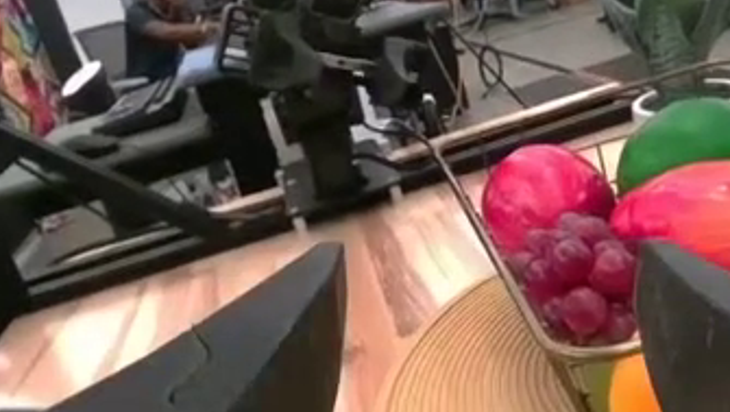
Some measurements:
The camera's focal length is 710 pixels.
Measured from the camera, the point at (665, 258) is 96mm away.
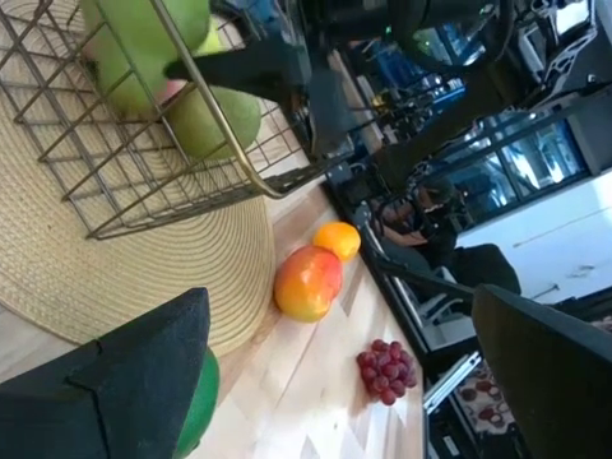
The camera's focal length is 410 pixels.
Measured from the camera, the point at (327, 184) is 762mm away.
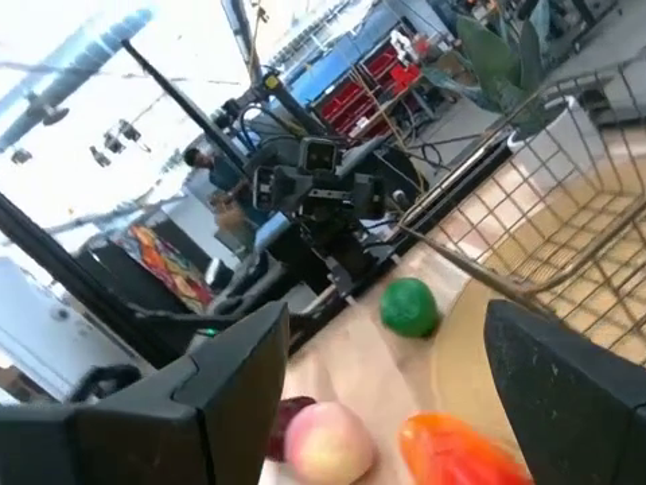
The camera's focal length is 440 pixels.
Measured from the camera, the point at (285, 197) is 567mm away.
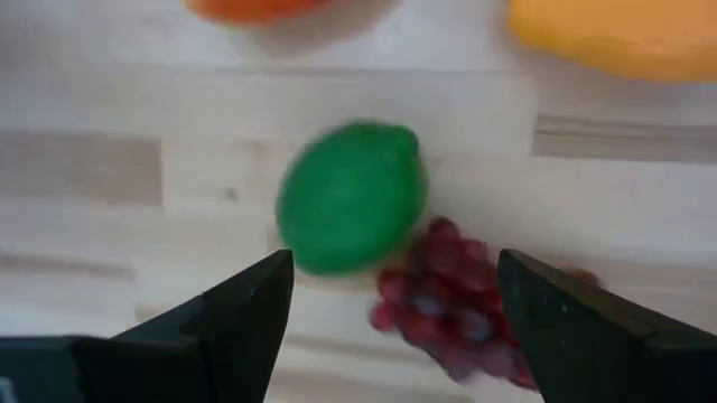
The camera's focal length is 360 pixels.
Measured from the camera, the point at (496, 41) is 193mm away.
